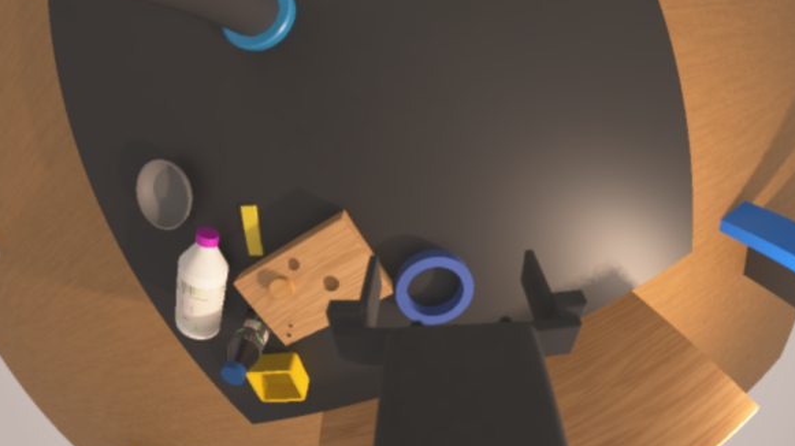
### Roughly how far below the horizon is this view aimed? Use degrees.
71

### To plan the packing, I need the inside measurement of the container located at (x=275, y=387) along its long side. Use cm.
7.0

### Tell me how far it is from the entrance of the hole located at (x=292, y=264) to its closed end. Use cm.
0.7

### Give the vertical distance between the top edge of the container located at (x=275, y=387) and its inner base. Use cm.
3.7

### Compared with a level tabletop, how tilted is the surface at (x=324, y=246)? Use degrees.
0

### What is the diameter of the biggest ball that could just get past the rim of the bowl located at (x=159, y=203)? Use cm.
8.9

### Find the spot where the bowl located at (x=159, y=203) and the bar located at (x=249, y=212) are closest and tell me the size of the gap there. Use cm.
6.8

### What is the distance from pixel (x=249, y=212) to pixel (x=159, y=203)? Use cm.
14.6

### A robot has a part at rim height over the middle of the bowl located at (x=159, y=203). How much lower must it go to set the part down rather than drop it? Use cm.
2.2

